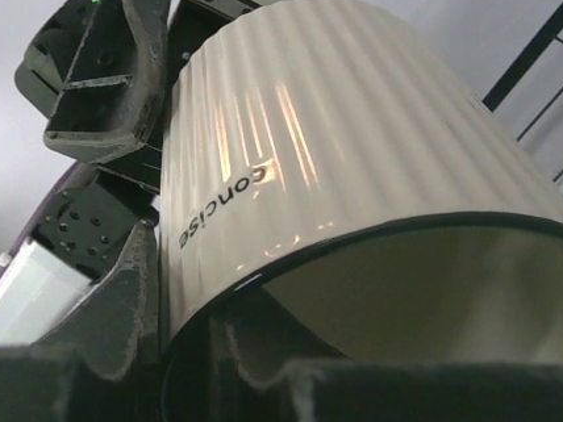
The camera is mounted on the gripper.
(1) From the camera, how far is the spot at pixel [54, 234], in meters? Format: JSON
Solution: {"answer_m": 0.337}
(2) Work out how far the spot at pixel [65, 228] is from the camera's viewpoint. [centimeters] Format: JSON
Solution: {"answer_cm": 33.4}
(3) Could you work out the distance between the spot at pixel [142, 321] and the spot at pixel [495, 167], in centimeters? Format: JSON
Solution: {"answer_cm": 6.2}
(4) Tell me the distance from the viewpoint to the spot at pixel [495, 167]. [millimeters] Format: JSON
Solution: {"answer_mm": 98}
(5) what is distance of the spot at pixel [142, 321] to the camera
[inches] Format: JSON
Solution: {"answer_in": 3.4}
